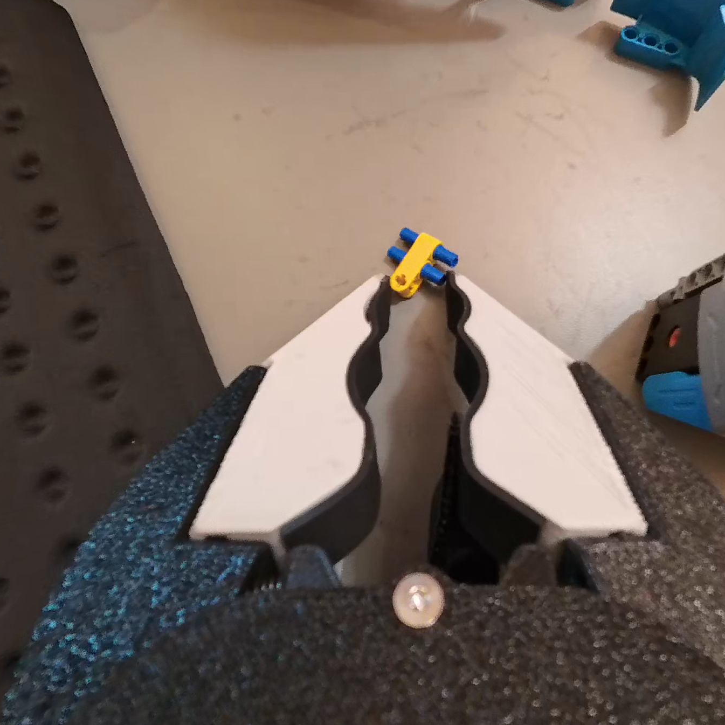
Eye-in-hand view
Question: For the surface at (647, 351) and the surface at (165, 232), which is farther from the camera?
Answer: The surface at (165, 232) is further away.

Question: For the surface at (676, 135) and the surface at (101, 166), which is farther from the camera?
Answer: The surface at (101, 166) is further away.

Question: Q: distance between the surface at (101, 166) and the surface at (165, 232)? (in centimeters)
Answer: approx 3.1 cm

Question: From where this photo was taken, how far away is the surface at (490, 88)? (in centimeters)
Answer: Looks like 15.8 cm.

Question: What depth would a depth sensor at the camera report for the surface at (564, 114)? (in centimeters)
Answer: 15.1 cm.

